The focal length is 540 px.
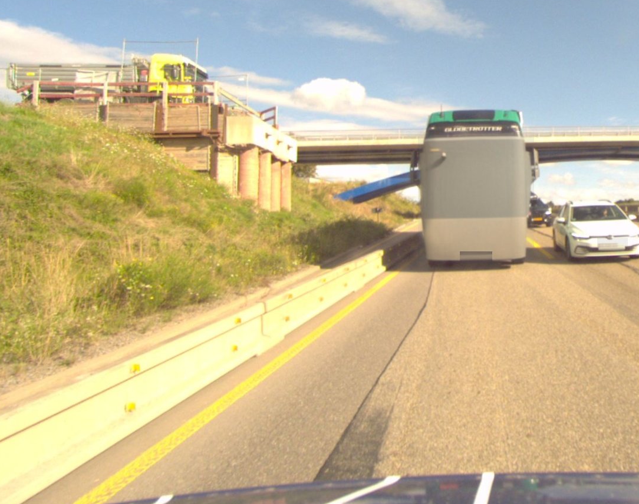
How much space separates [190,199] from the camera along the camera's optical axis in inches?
840

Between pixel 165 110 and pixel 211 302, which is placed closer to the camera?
pixel 211 302

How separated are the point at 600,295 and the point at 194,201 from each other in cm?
1657

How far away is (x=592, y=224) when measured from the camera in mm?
12579

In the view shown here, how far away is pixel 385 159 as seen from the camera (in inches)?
2326

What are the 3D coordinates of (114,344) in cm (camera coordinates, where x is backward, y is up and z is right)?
(-736, -103, -215)

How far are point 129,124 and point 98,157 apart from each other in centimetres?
748

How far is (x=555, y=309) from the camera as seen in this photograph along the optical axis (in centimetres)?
748

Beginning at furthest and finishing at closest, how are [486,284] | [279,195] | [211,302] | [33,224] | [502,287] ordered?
[279,195], [33,224], [486,284], [502,287], [211,302]

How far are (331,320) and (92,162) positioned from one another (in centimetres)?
1419

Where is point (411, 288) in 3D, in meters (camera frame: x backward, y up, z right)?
(-10.56, -0.74, 1.86)

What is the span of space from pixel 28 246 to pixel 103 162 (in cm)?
752

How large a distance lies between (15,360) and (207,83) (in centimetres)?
2411

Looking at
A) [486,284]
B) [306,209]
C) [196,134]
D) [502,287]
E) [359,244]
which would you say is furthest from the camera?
[306,209]

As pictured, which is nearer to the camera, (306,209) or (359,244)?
(359,244)

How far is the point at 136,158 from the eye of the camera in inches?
919

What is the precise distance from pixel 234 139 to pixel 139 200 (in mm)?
8904

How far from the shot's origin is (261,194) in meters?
27.8

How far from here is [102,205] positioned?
1678 centimetres

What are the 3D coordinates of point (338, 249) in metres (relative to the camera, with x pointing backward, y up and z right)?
(-17.23, 0.09, 0.76)

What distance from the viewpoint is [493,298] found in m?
8.96

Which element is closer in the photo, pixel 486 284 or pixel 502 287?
pixel 502 287

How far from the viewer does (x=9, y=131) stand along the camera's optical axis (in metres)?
19.7
